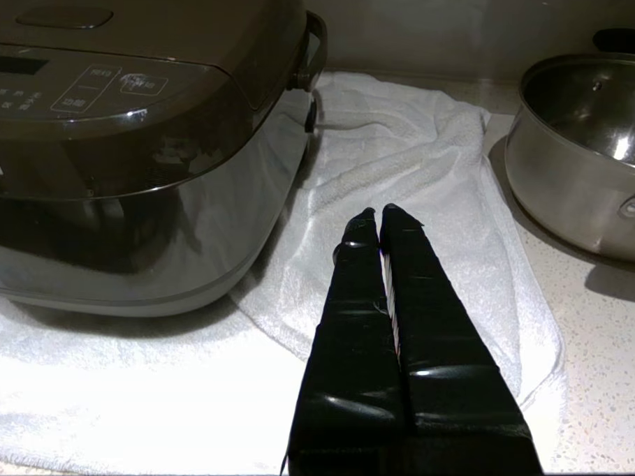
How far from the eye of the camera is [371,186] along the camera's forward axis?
0.481 m

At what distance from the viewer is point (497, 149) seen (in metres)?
0.512

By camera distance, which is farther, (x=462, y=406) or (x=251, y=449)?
(x=251, y=449)

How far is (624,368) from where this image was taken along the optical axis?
332 millimetres

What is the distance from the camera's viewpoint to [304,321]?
1.206 ft

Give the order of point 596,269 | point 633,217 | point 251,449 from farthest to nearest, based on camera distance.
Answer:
1. point 596,269
2. point 633,217
3. point 251,449

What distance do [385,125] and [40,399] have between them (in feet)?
1.440

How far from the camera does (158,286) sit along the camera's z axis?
300mm

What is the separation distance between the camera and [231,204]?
29.8 cm

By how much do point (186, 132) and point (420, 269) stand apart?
18.6cm

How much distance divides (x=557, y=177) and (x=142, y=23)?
34.5 cm

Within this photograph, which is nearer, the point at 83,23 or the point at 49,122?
the point at 49,122

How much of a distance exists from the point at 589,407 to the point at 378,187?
0.912 ft

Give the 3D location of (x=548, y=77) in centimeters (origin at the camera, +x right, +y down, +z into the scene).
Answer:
(24.6, -17.2, 46.3)

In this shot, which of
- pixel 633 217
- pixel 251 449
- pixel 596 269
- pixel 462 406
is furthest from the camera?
pixel 596 269

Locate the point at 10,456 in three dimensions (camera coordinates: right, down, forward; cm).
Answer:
(-20.1, 14.4, 30.6)

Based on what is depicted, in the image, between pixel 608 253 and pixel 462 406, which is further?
pixel 608 253

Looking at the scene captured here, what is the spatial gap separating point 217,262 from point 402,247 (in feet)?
0.723

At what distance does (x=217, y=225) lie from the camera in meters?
0.295

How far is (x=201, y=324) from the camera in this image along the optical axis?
0.371 m

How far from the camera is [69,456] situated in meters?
0.303

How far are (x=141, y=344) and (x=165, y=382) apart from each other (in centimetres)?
4.1

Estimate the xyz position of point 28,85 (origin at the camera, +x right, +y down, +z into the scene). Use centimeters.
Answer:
(-15.8, -8.4, 25.7)
